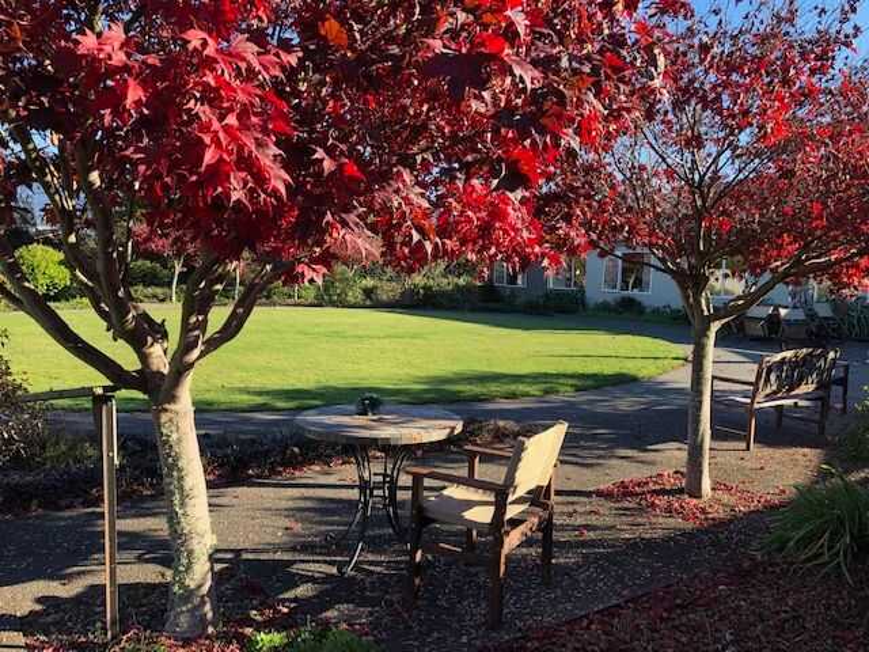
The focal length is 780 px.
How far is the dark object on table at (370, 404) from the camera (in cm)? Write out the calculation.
Edge pixels: (355, 404), (383, 403)
Real size ≈ 17.4 cm
Apparent size = √((383 − 355)² + (404 − 403)²) = 28 px
Depth = focal length × real size ÷ apparent size = 780 × 17.4 ÷ 28 = 484.7 cm
